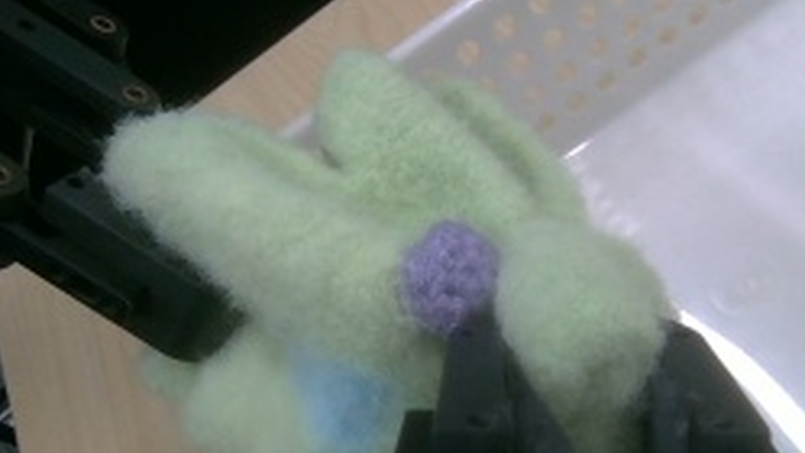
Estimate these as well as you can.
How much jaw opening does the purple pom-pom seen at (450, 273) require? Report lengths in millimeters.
13 millimeters.
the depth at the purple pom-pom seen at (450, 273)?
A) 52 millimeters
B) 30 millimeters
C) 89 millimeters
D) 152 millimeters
C)
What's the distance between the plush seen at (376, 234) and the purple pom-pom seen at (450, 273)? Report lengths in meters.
0.012 meters.
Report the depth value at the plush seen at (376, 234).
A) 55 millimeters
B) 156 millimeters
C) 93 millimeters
C)
